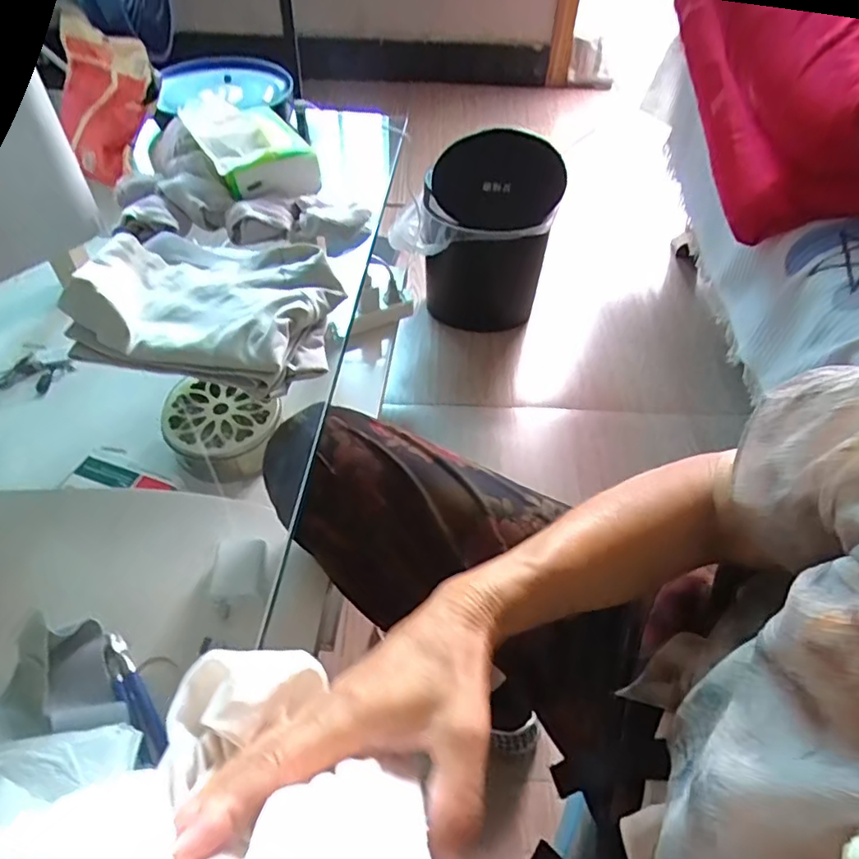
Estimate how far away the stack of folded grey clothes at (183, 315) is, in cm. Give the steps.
Opposite edges: (57, 303), (328, 321)
Physical span ≈ 24.3 cm
Span in the image = √((328 - 57)² + (321 - 303)²) = 272 px
Focal length ≈ 580 px
Depth = focal length · physical span / span in the image = 580 · 24.3 / 272 = 51.8 cm
